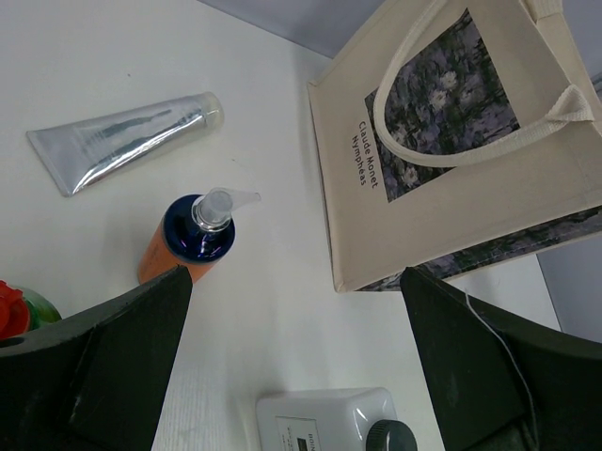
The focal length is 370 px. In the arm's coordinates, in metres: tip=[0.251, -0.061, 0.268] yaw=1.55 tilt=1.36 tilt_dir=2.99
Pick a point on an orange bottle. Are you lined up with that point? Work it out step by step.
Orange bottle: pixel (189, 240)
Going straight down, the gripper lands at: (163, 351)
Error right in the picture ≈ -0.019 m (measured in the arm's xy plane; from this camera angle, the point appears right of the landing spot)
Error up in the picture ≈ 0.061 m
Picture right, in the arm's axes = (cos(yaw), sin(yaw)) = (cos(1.55), sin(1.55)) = (0.021, 1.000)
Picture up, in the arm's axes = (-sin(yaw), cos(yaw)) = (-1.000, 0.021)
Move = error right × picture right + error up × picture up = -0.019 × (0.021, 1.000) + 0.061 × (-1.000, 0.021) = (-0.061, -0.018) m
Target = tip + move = (0.251, -0.061) + (-0.061, -0.018) = (0.190, -0.079) m
Length of the move = √((-0.061)² + (-0.018)²) = 0.064 m
Lined up (within 0.02 m)? 0.064 ≥ 0.02, so no
